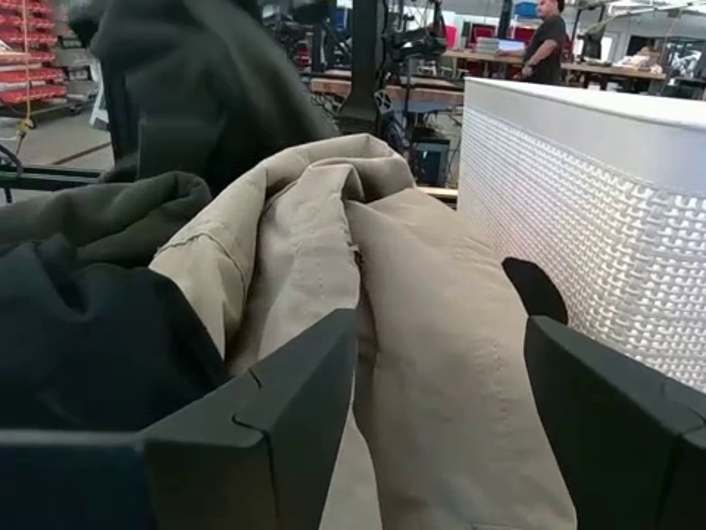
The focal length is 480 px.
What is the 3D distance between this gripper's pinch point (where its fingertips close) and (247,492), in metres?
0.062

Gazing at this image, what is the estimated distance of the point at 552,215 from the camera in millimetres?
225

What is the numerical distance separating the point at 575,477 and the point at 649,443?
25 millimetres

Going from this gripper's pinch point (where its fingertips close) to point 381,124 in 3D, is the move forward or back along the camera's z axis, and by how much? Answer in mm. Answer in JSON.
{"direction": "forward", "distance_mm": 603}

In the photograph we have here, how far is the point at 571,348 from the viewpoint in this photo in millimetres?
81

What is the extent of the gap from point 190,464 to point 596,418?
2.37 inches

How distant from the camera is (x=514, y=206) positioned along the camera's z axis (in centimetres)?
26.8

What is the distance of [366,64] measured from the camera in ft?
2.343

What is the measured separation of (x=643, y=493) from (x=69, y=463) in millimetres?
66

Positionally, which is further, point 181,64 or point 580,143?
point 181,64

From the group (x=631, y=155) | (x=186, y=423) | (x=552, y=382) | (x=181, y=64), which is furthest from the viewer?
(x=181, y=64)

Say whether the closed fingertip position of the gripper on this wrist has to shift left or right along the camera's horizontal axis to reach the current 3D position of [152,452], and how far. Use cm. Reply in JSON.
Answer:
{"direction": "left", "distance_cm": 3.5}

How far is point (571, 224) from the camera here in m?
0.207

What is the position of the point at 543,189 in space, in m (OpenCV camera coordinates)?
(0.095, -0.038, 0.231)

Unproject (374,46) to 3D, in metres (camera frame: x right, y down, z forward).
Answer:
(0.033, -0.321, 0.701)

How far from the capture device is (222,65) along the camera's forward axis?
11.86 inches

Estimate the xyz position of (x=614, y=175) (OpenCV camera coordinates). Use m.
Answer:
(0.099, -0.034, 0.174)

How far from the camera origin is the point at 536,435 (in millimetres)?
133

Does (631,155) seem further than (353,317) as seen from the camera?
Yes

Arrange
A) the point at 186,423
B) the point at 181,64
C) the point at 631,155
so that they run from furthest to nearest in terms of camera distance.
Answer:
1. the point at 181,64
2. the point at 631,155
3. the point at 186,423

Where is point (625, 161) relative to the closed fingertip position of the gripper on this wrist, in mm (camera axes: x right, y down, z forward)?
(81, -57, 59)

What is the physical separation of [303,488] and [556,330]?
2.13 inches

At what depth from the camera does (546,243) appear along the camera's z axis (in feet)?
0.763

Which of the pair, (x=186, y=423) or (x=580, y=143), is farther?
(x=580, y=143)

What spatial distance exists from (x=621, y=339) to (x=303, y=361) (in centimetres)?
15.2

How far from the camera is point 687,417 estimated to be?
0.058 metres
